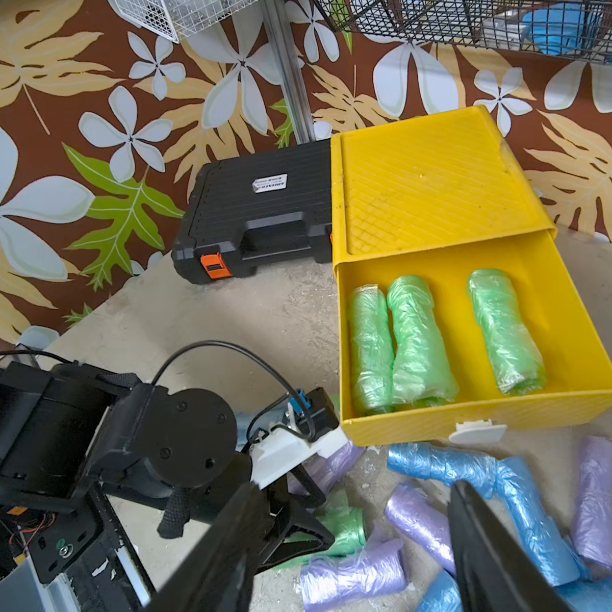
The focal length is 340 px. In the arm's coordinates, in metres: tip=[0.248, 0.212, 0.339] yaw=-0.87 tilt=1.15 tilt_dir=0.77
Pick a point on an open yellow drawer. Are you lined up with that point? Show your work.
Open yellow drawer: pixel (473, 413)
Spot straight below the gripper: (403, 575)
Error right in the image ≈ 0.060 m
Error up in the image ≈ 0.073 m
Image right, in the arm's axes = (cos(yaw), sin(yaw)) = (cos(-0.87), sin(-0.87)) = (0.645, -0.764)
Image up, in the arm's axes = (-sin(yaw), cos(yaw)) = (0.764, 0.645)
Move = error right * image right + error up * image up = 0.060 * (0.645, -0.764) + 0.073 * (0.764, 0.645) = (0.094, 0.001) m
Goal = tip + move = (0.248, 0.212) + (0.094, 0.001) = (0.342, 0.213) m
Length of the move = sqrt(0.094^2 + 0.001^2) = 0.094 m
Lined up (within 0.02 m)? 0.094 >= 0.02, so no
